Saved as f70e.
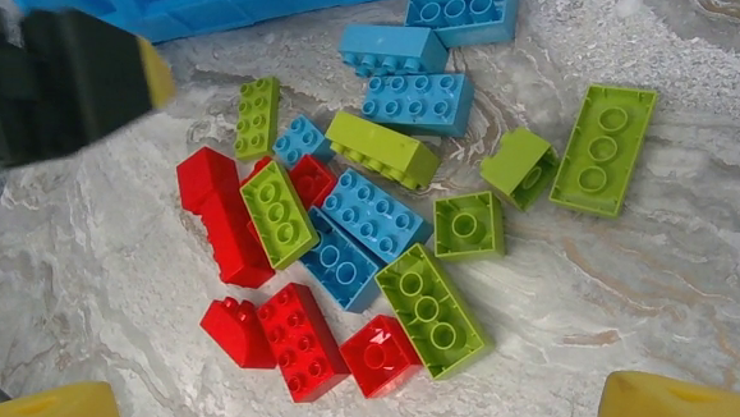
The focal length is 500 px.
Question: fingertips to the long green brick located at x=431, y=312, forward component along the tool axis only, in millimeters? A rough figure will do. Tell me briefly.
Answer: 146 mm more.

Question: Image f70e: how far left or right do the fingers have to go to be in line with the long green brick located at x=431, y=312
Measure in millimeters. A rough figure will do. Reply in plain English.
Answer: 41 mm right to line up with the long green brick located at x=431, y=312.

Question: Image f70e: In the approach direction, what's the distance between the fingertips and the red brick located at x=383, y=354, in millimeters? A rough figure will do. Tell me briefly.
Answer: 136 mm along the approach axis.

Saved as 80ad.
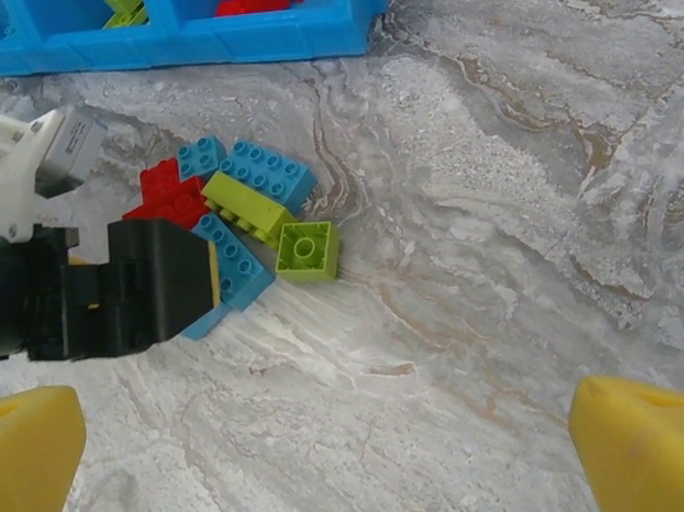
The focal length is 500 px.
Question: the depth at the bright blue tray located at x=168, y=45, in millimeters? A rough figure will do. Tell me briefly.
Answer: I'd estimate 390 mm.

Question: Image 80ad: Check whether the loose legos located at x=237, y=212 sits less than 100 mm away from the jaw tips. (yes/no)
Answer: No

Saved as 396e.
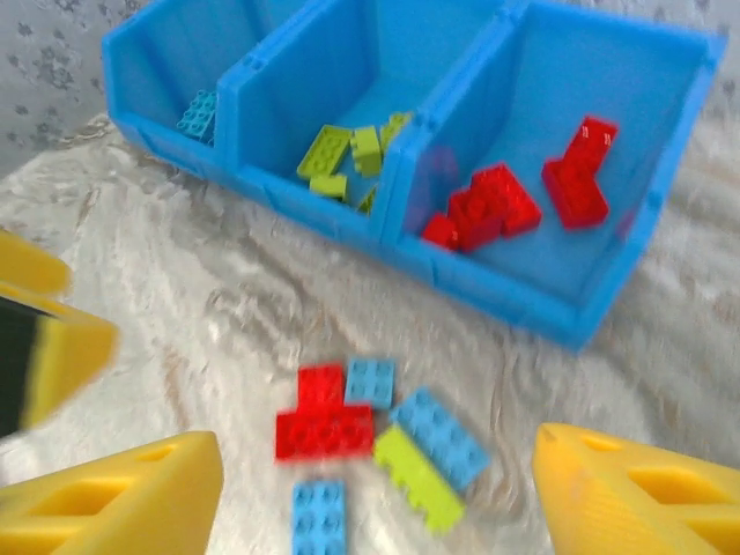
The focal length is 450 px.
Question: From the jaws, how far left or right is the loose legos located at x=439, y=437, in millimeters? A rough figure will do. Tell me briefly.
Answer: Estimate: 43 mm right.

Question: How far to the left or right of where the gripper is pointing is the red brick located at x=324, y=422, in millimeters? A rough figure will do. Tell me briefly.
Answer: For the red brick located at x=324, y=422: 32 mm left.

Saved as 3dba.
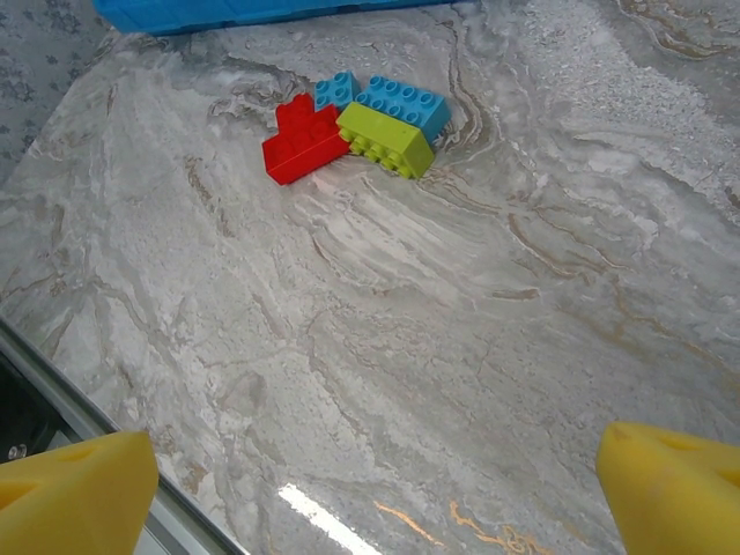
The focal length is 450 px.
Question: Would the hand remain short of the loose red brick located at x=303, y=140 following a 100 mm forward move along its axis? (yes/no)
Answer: Yes

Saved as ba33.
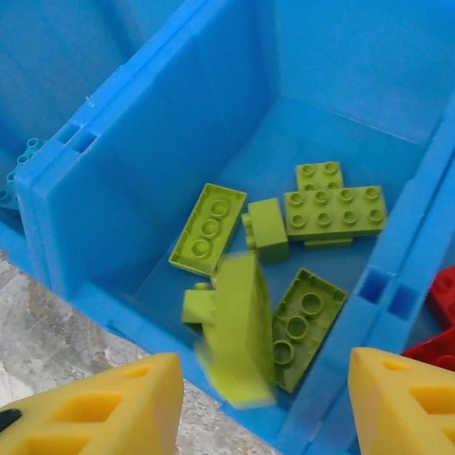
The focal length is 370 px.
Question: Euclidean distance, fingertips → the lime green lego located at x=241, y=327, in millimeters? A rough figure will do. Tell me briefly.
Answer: That's about 56 mm.

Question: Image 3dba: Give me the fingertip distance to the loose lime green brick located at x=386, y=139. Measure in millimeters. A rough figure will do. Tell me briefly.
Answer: My estimate: 227 mm.

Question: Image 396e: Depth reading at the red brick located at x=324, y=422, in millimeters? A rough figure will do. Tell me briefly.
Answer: About 298 mm from the camera.

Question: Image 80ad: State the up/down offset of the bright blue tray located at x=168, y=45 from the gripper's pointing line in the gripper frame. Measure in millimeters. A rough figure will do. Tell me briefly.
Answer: Estimate: 28 mm up.

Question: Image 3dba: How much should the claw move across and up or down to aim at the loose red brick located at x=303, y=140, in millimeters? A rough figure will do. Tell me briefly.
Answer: Adjust 50 mm left and 22 mm up.

